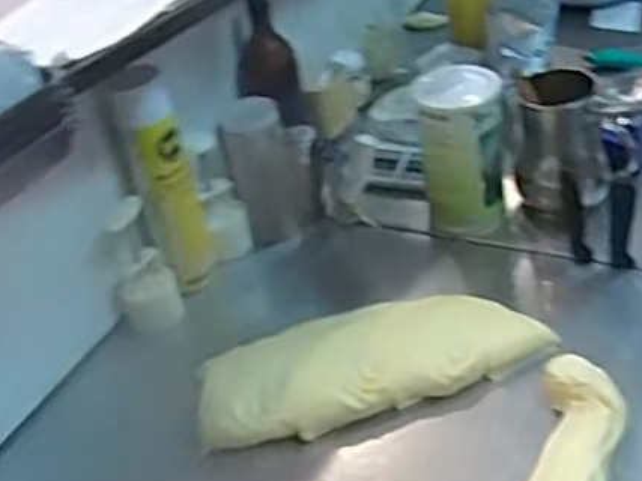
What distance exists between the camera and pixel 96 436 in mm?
988

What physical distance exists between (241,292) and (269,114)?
0.874 feet

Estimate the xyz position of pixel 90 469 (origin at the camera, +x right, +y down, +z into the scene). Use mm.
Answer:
(-227, 225, 970)

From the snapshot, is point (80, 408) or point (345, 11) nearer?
point (80, 408)

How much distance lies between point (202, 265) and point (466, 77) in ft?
1.32

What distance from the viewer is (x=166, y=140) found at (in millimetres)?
1085

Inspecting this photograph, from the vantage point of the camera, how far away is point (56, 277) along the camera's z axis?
3.621 feet

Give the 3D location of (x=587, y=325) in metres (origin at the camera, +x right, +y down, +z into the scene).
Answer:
(0.293, 0.093, 1.032)

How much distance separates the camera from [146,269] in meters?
1.14

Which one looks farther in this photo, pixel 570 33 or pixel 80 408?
pixel 570 33

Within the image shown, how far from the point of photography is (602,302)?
1055 mm

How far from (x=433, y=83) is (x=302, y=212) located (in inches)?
10.93

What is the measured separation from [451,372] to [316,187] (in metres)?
0.40

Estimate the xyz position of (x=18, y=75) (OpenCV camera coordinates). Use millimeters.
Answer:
(-238, -130, 741)

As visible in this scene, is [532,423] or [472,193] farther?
[472,193]

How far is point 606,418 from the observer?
2.916 feet

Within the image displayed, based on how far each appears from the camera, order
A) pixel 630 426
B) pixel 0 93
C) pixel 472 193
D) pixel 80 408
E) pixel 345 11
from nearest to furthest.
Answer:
1. pixel 0 93
2. pixel 630 426
3. pixel 80 408
4. pixel 472 193
5. pixel 345 11

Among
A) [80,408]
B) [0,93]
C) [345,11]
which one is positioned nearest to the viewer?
[0,93]

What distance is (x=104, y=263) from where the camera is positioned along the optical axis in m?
1.10

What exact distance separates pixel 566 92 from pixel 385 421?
464mm

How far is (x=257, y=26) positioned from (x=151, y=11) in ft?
0.87

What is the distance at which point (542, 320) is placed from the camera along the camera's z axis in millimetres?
1038

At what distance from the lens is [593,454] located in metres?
0.86
